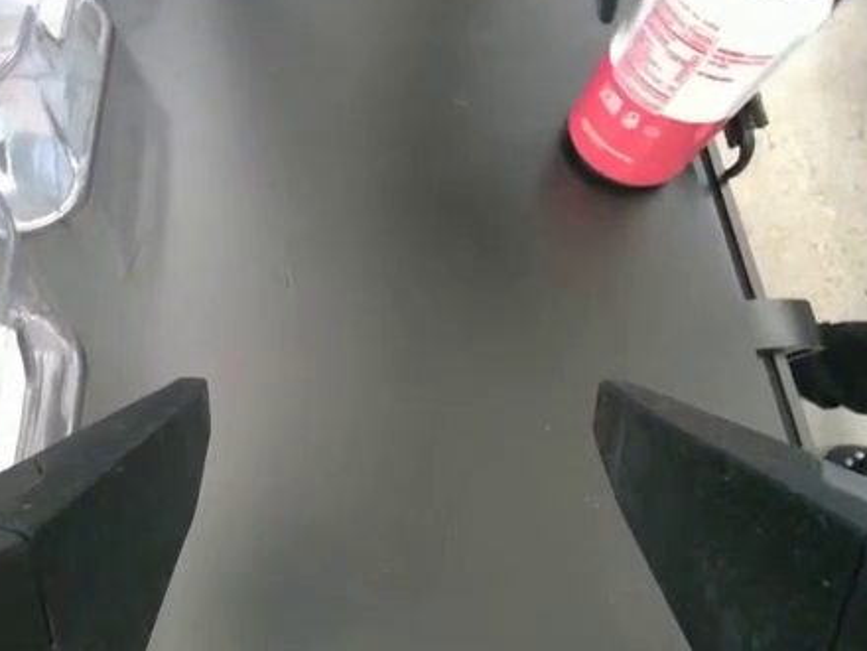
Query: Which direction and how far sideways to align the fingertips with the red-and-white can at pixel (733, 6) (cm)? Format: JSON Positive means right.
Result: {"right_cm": 13.0}
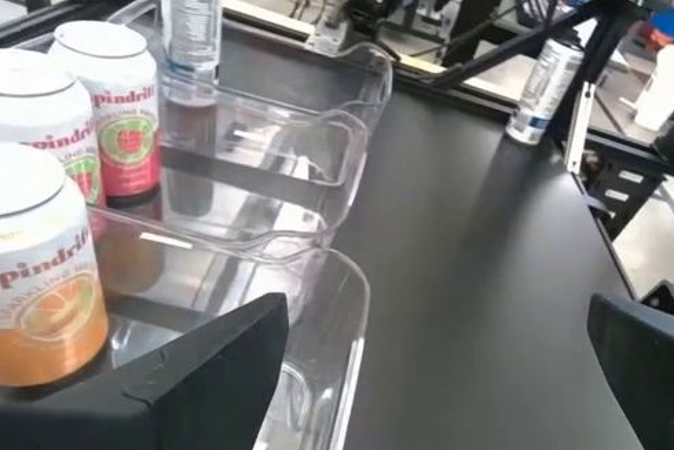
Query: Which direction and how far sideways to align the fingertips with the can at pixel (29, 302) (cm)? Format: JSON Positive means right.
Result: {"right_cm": -18.1}
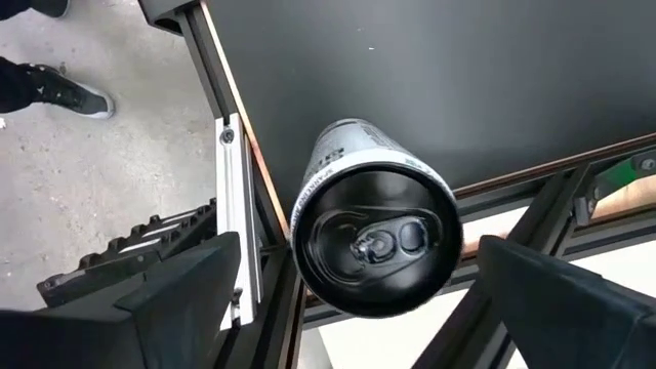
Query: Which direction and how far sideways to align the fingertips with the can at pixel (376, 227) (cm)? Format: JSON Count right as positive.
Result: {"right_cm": 0.5}
